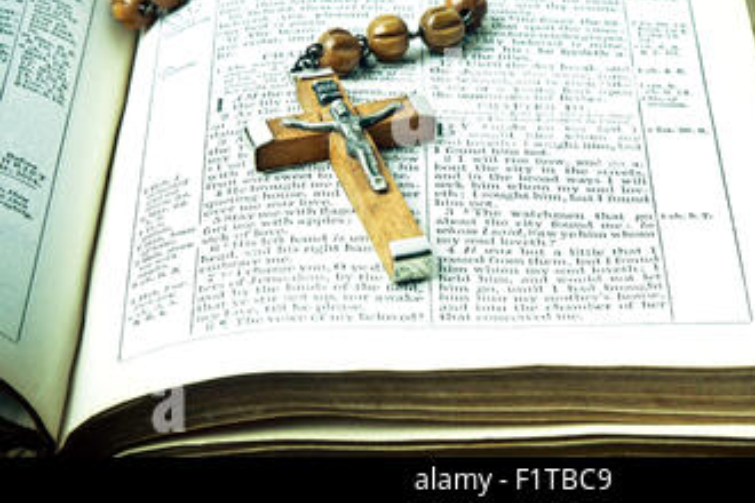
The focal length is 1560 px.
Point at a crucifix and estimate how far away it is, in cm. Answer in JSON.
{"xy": [355, 161], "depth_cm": 29.8}
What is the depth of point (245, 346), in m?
0.277
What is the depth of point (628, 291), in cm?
29.1
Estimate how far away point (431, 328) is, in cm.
28.2
